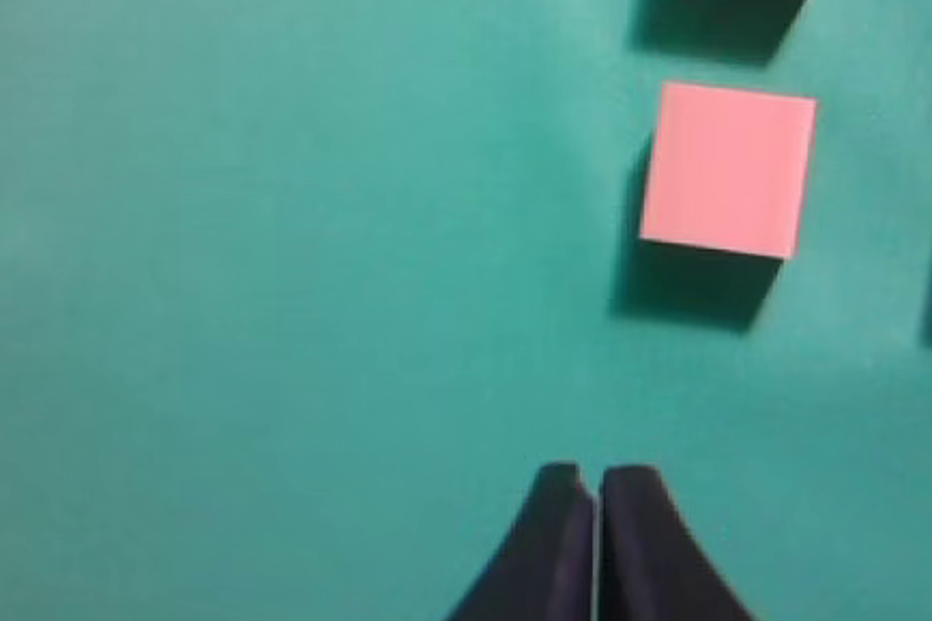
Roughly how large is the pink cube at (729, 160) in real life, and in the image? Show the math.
Real size: about 3.1 cm
Edge pixels: (717, 247), (739, 90)
Size in pixels = sqrt((739 - 717)^2 + (247 - 90)^2) = 159 px
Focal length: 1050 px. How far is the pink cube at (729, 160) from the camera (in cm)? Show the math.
Depth = focal length * real size / size in pixels = 1050 * 3.1 / 159 = 20.5 cm
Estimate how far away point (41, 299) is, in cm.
24.9
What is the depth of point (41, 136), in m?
0.248
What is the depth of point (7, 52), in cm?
24.8
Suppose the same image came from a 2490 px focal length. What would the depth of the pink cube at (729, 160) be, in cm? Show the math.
Depth = focal length * real size / size in pixels = 2490 * 3.1 / 159 = 48.5 cm
